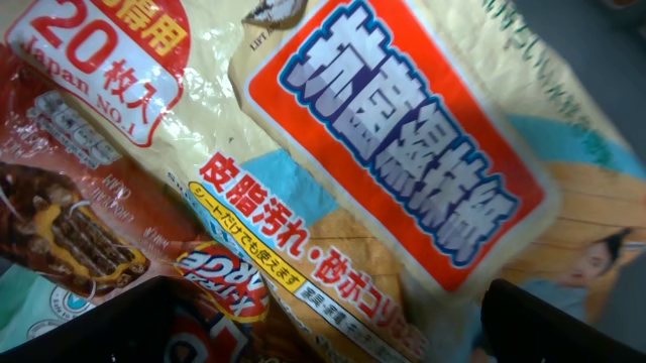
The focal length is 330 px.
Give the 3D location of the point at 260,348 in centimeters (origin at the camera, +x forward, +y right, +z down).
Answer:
(8.8, -1.7, 4.5)

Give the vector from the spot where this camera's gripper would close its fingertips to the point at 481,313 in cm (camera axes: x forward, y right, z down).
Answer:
(0.3, 4.8, 0.6)

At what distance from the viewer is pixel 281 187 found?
7.9 centimetres

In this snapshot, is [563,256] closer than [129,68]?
No

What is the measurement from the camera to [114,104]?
7.3cm

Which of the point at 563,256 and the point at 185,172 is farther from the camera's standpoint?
the point at 563,256

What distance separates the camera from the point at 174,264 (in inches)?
3.23

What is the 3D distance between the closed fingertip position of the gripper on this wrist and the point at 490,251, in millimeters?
52

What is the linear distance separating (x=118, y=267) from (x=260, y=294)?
0.119 ft

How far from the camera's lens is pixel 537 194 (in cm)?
9.6

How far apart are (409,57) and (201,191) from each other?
6.0cm

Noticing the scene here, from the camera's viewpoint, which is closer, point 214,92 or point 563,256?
point 214,92

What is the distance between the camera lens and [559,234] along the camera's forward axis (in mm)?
101

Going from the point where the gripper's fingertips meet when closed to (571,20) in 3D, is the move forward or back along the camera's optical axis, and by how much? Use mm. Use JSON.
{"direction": "forward", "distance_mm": 29}

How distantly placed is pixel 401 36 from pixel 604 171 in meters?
0.075

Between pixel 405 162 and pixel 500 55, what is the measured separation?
0.126 feet

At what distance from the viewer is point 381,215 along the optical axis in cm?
8.5

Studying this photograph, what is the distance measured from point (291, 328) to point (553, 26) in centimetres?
14.6

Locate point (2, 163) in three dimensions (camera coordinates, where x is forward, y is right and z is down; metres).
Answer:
(0.074, -0.073, -0.004)

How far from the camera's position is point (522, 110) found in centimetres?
9.0

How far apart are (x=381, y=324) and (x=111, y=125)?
0.083m

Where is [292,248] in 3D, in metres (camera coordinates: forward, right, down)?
(0.080, -0.008, 0.016)

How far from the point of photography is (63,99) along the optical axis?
0.244ft

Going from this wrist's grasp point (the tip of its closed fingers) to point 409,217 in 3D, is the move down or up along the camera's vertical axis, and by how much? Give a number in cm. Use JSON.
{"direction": "up", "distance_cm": 2.4}

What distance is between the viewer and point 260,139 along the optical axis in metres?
0.078
